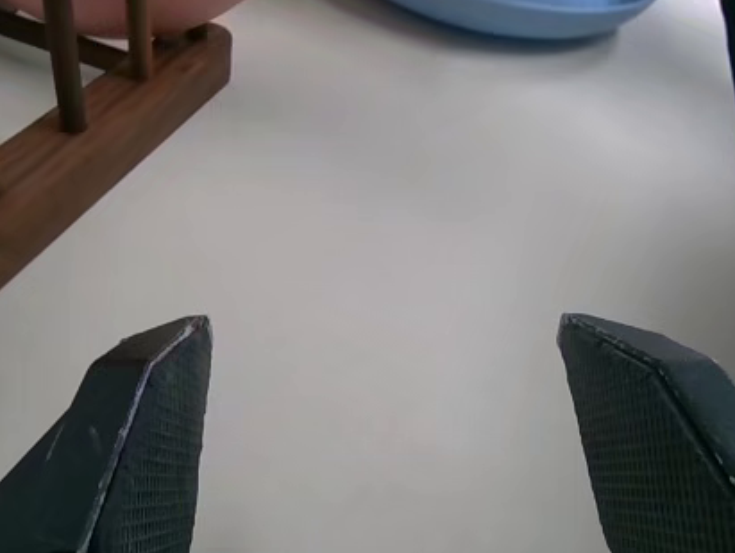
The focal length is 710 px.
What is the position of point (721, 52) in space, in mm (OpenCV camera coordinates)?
(190, -120, 389)

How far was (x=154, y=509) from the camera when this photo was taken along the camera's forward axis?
0.239ft

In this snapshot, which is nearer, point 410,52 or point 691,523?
point 691,523

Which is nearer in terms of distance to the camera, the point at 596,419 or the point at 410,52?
the point at 596,419

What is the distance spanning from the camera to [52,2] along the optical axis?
0.181 m

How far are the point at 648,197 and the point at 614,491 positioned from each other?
20.7 centimetres

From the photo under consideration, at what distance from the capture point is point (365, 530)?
0.504 feet

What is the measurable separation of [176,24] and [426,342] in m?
0.144

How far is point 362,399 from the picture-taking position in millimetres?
179

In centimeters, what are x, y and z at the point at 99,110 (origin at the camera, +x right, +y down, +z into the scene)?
(-8.5, -5.3, 21.8)

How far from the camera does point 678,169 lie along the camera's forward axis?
294 millimetres

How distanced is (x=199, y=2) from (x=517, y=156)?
0.130m

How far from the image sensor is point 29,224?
0.615 feet

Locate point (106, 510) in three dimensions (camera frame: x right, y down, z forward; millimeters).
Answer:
(-23, 21, 61)

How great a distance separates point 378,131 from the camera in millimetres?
271

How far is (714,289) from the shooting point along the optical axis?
0.795 ft

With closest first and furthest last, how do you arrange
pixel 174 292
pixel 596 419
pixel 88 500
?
1. pixel 88 500
2. pixel 596 419
3. pixel 174 292

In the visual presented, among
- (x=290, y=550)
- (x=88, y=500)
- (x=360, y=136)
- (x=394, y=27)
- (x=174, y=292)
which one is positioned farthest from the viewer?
(x=394, y=27)

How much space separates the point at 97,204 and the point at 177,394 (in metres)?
0.146

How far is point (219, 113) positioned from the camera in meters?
0.261

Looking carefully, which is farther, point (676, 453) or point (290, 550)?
point (290, 550)

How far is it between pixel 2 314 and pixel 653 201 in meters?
0.227

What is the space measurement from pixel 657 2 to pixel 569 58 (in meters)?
0.116
